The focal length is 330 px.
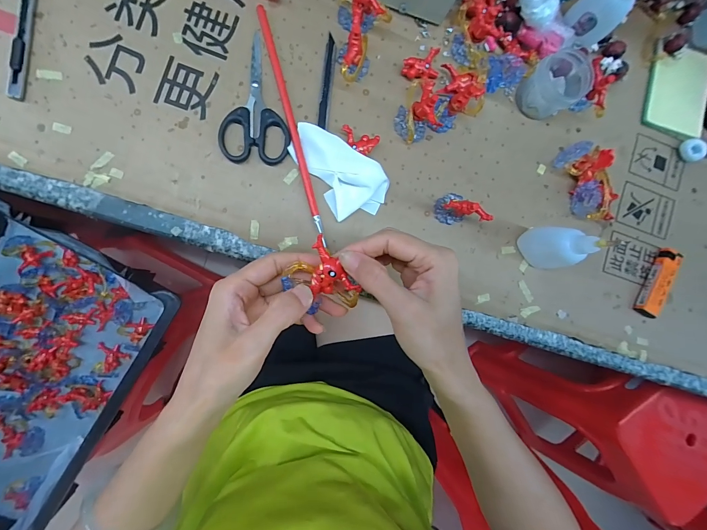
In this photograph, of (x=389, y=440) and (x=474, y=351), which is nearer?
(x=389, y=440)

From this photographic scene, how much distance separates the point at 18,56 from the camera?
0.275 meters

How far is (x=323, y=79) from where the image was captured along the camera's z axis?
329 millimetres

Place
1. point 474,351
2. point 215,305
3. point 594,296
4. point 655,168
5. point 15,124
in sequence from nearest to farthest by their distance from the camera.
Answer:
point 215,305 < point 15,124 < point 594,296 < point 655,168 < point 474,351

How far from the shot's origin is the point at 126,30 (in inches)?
11.71

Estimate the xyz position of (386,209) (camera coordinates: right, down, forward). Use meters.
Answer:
(0.033, -0.058, 0.341)

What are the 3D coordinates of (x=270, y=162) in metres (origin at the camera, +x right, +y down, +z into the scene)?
(-0.082, -0.101, 0.316)

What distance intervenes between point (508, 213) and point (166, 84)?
0.369m

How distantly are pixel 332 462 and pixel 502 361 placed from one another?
86.0 cm

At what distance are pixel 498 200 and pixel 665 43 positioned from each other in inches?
11.54

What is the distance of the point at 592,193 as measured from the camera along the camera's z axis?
360mm

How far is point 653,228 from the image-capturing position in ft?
1.337

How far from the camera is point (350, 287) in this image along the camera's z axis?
0.237 meters

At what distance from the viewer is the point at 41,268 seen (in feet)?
1.567

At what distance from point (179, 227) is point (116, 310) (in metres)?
0.289

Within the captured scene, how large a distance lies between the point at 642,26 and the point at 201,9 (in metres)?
0.507

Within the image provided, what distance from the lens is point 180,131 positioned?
0.304 metres

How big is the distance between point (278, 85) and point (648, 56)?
0.445 meters

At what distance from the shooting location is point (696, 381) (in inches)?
16.21

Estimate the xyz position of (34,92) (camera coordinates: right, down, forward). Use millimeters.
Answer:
(-288, -156, 280)

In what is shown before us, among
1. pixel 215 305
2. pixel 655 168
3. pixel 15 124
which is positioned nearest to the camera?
pixel 215 305

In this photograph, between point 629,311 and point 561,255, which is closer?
point 561,255

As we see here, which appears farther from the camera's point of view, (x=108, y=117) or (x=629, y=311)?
(x=629, y=311)
